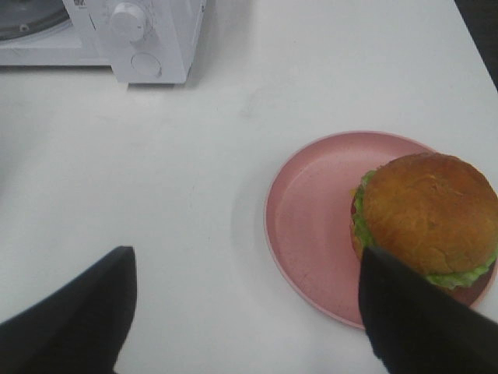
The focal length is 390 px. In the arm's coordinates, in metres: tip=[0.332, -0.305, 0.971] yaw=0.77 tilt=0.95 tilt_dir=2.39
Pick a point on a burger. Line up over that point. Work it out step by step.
Burger: at (429, 214)
Spot straight below the gripper: (258, 369)
Error right in the picture ≈ 0.127 m
Error up in the picture ≈ 0.091 m
Picture right, in the arm's axes = (cos(yaw), sin(yaw)) = (cos(0.77), sin(0.77)) = (0.718, 0.696)
Picture up, in the arm's axes = (-sin(yaw), cos(yaw)) = (-0.696, 0.718)
Move = error right · picture right + error up · picture up = 0.127 · (0.718, 0.696) + 0.091 · (-0.696, 0.718) = (0.028, 0.154) m
Target = tip + move = (0.332, -0.305) + (0.028, 0.154) = (0.360, -0.151) m
Distance to move = √(0.028² + 0.154²) = 0.157 m
Lined up to begin with (within 0.02 m)? 0.157 ≥ 0.02, so no
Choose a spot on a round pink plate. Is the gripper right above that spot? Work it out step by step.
Round pink plate: at (311, 218)
Spot straight below the gripper: (258, 369)
Error right in the picture ≈ 0.056 m
Error up in the picture ≈ 0.137 m
Picture right, in the arm's axes = (cos(yaw), sin(yaw)) = (cos(0.77), sin(0.77)) = (0.718, 0.696)
Picture up, in the arm's axes = (-sin(yaw), cos(yaw)) = (-0.696, 0.718)
Move = error right · picture right + error up · picture up = 0.056 · (0.718, 0.696) + 0.137 · (-0.696, 0.718) = (-0.055, 0.137) m
Target = tip + move = (0.332, -0.305) + (-0.055, 0.137) = (0.277, -0.168) m
Distance to move = √((-0.055)² + 0.137²) = 0.148 m
Lined up (within 0.02 m)? 0.148 ≥ 0.02, so no
